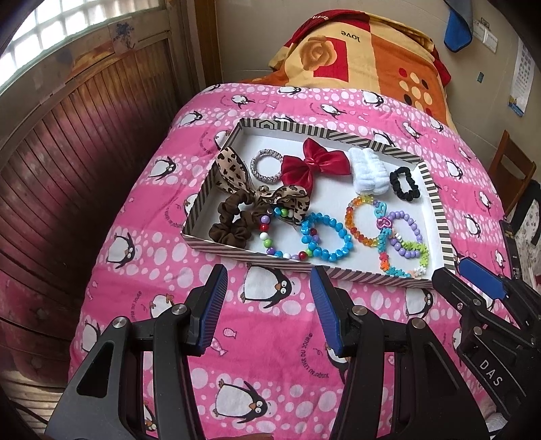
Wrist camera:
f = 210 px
What's the front-to-back distance from pixel (283, 191) to pixel (429, 168), relative to the camera? Roughly is fine. Tell me briefly. Roughly 9 cm farther from the camera.
Judging by depth only, is pixel (343, 335) nearer to the viewer than pixel (188, 160)? yes
How much farther from the viewer is pixel (274, 137) than pixel (213, 172)? Roughly is fine. Tell me briefly. 8 cm more distance.
Camera distance of pixel (224, 151)? Roughly is fine. Tell me briefly. Roughly 24 cm from the viewpoint.
Any idea how far pixel (213, 172) is from pixel (429, 168)? Roughly is fine. Tell me briefly. The distance is about 40 cm.
What is the direct line distance between pixel (274, 137) and pixel (343, 335)? Roughly is fine. Tell me briefly. My estimate is 33 cm.
Any idea how far pixel (224, 151) is from pixel (283, 191)? Roughly is fine. Tell me briefly. I get 9 cm.
